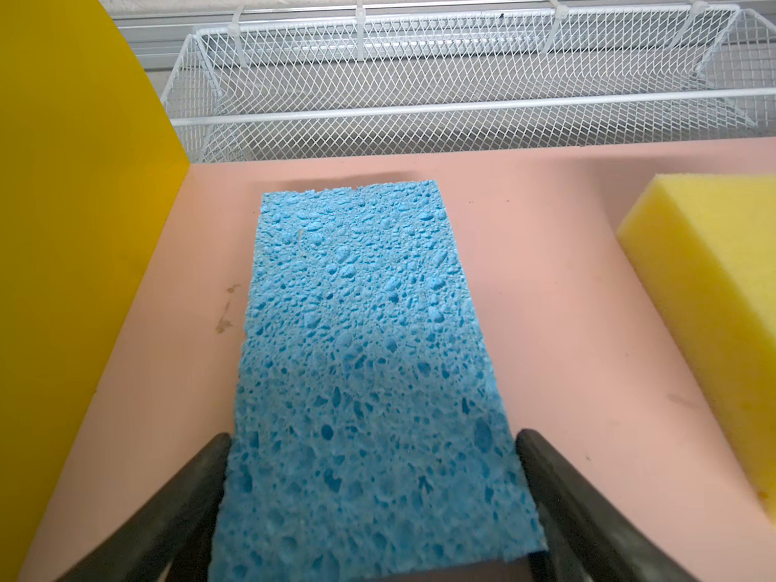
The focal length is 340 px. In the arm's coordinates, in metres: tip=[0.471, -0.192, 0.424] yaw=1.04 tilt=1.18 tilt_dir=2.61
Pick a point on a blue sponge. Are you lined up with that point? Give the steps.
Blue sponge: pixel (364, 340)
Going straight down, the gripper lands at: (376, 456)
Error right in the image ≈ -0.004 m
Error up in the image ≈ 0.026 m
Image right, in the arm's axes = (cos(yaw), sin(yaw)) = (cos(1.04), sin(1.04)) = (0.506, 0.862)
Image up, in the arm's axes = (-sin(yaw), cos(yaw)) = (-0.862, 0.506)
Move = error right × image right + error up × image up = -0.004 × (0.506, 0.862) + 0.026 × (-0.862, 0.506) = (-0.024, 0.010) m
New position = tip + move = (0.471, -0.192) + (-0.024, 0.010) = (0.447, -0.182) m
Length of the move = √((-0.024)² + 0.010²) = 0.026 m
Lined up (within 0.02 m)? 0.026 ≥ 0.02, so no
